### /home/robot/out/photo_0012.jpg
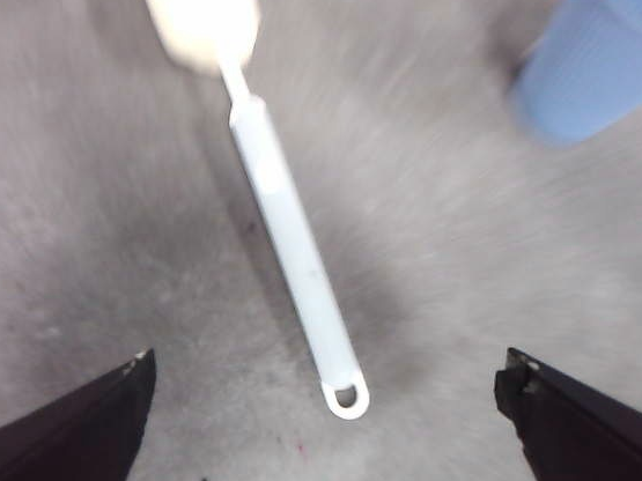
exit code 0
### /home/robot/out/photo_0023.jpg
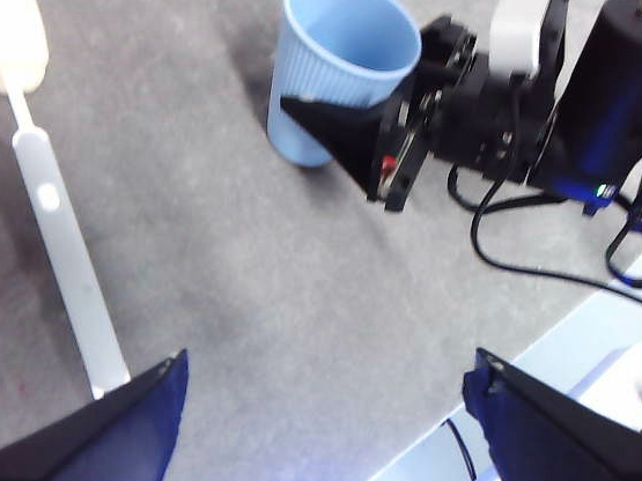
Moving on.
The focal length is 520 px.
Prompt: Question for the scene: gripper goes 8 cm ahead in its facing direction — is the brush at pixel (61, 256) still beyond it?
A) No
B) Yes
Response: B

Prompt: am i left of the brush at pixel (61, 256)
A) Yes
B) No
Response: B

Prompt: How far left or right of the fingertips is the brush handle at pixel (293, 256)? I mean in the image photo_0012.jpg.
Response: left by 1.9 cm

